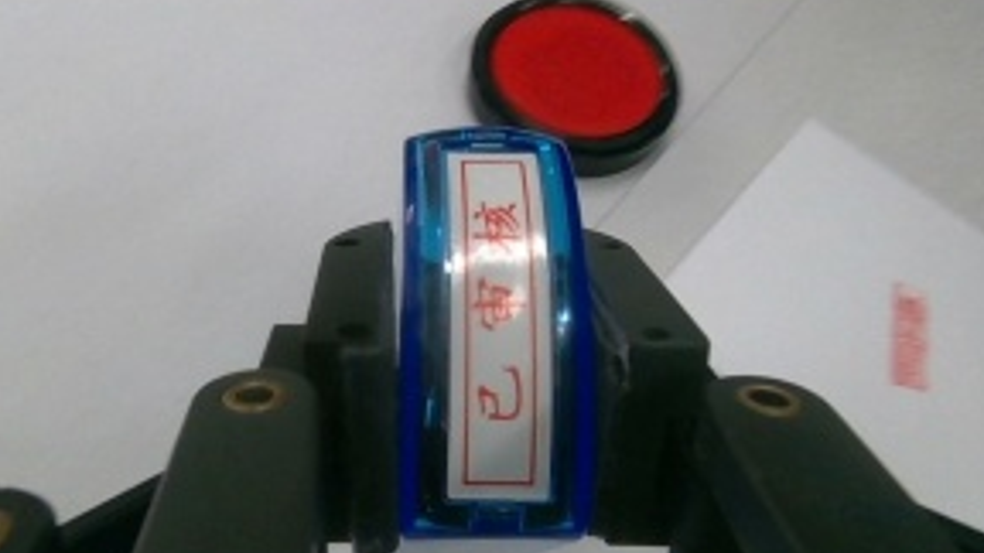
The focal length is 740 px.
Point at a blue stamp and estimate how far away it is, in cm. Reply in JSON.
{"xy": [490, 343], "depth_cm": 9.7}
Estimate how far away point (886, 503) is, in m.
0.06
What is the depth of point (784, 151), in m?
0.25
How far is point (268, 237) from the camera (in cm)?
21.7
